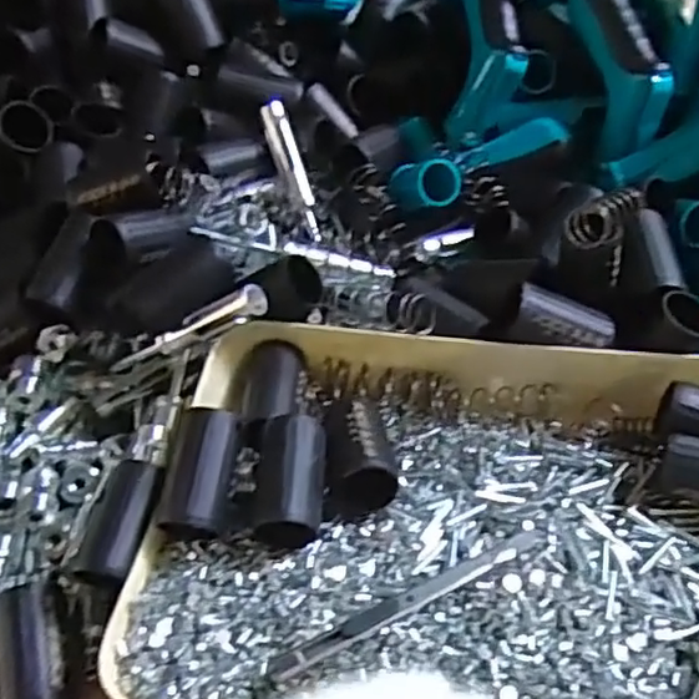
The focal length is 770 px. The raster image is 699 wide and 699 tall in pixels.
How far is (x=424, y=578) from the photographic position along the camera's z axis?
36.4 centimetres

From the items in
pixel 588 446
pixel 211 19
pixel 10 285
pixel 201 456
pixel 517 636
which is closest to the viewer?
pixel 517 636

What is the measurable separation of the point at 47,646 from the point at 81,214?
25.0 cm

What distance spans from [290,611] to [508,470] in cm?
14.3

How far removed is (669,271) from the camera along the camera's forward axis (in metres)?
0.432

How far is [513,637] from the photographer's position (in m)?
0.344

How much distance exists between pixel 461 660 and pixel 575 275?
9.10 inches

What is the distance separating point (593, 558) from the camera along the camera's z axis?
37.1 cm

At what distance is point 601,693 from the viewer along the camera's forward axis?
0.319 meters

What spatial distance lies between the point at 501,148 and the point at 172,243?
240 mm

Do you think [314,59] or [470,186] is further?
[314,59]

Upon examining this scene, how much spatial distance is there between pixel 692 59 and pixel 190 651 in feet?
1.618

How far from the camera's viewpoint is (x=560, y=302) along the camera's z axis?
0.428m

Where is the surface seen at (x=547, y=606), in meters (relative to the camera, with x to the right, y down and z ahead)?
(0.094, 0.122, 0.352)

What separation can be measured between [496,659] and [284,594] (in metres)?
0.106

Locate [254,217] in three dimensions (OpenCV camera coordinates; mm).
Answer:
(-56, -80, 488)

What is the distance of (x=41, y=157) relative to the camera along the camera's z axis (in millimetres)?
536

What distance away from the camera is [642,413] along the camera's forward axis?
1.427 ft

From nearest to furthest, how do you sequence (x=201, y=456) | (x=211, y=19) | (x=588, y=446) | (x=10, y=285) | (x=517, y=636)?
1. (x=517, y=636)
2. (x=201, y=456)
3. (x=588, y=446)
4. (x=10, y=285)
5. (x=211, y=19)

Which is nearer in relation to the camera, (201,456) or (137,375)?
(201,456)

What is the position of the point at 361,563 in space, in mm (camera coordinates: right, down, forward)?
(7, 107, 382)

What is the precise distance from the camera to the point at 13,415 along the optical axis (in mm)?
490

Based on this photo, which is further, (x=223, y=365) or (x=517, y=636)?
(x=223, y=365)
